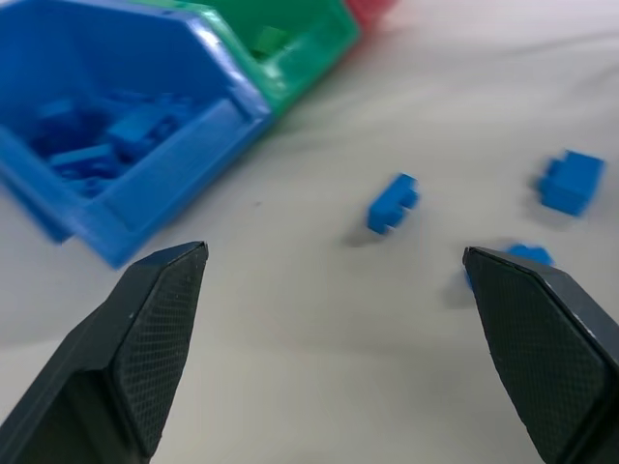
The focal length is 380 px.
**In the photo, is the blue block at [385, 213] further right or further left than the green block at [284, 43]?**
right

**On the screen, to get to the green block at [284, 43], which vertical direction does the blue block at [385, 213] need to take?**
up

